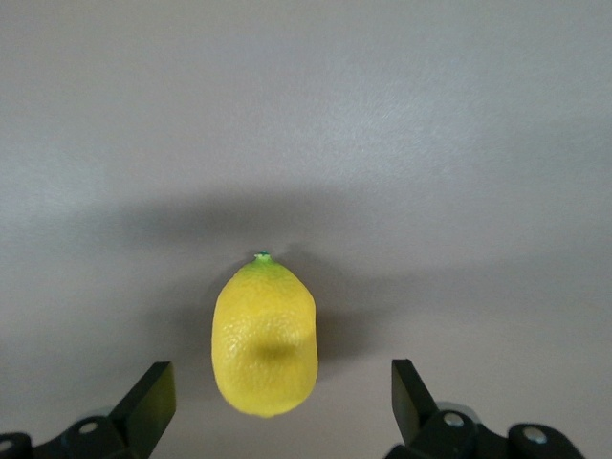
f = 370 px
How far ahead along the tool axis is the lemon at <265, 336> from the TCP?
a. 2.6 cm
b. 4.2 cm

a

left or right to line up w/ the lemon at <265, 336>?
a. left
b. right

a

